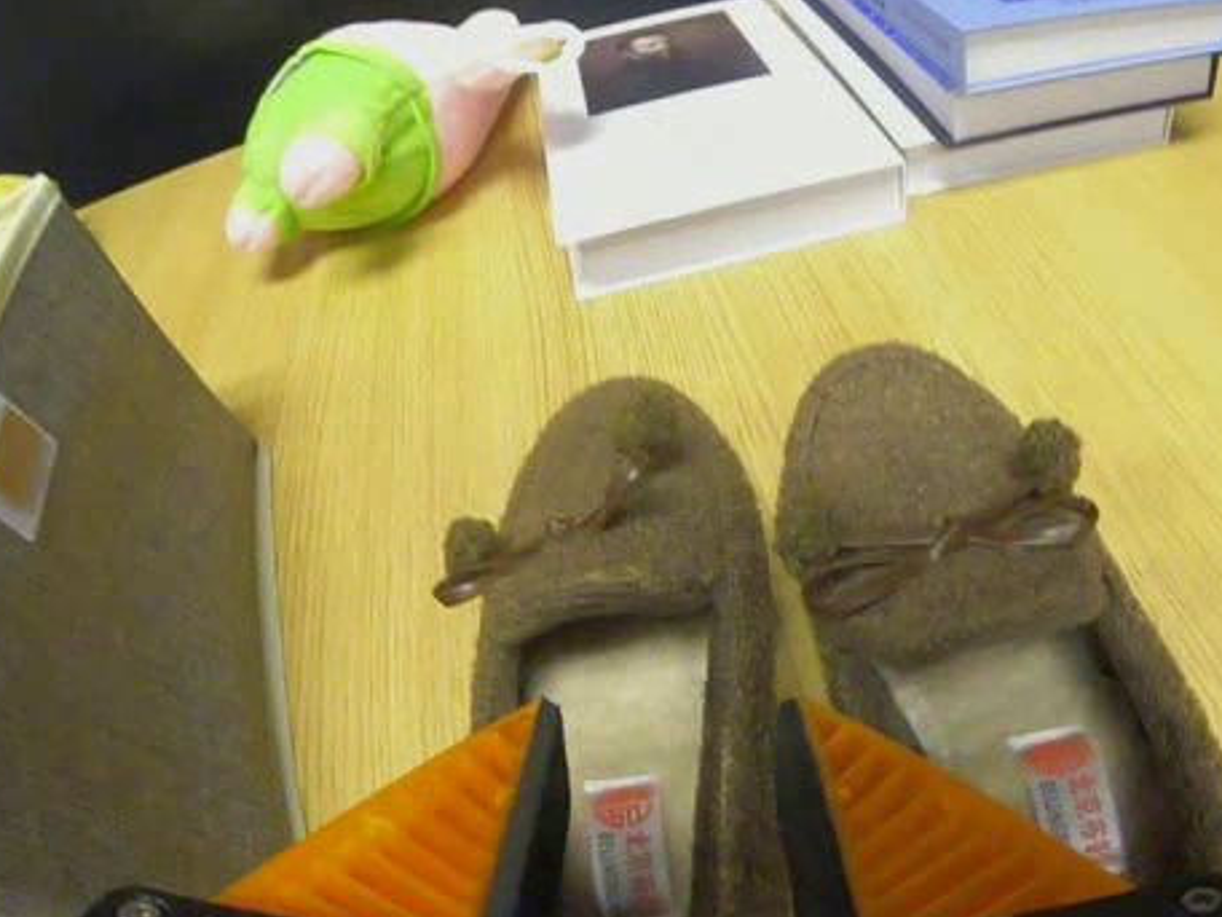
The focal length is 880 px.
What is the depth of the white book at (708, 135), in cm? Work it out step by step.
Actual size ≈ 15.6 cm
Opposite edges: (547, 174), (854, 100)
Apparent size = sqrt((854 - 547)^2 + (174 - 100)^2) = 316 px
Depth = focal length * actual size / apparent size = 880 * 15.6 / 316 = 43.4 cm
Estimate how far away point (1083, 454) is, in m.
0.269
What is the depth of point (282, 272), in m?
0.468
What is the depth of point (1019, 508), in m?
0.189
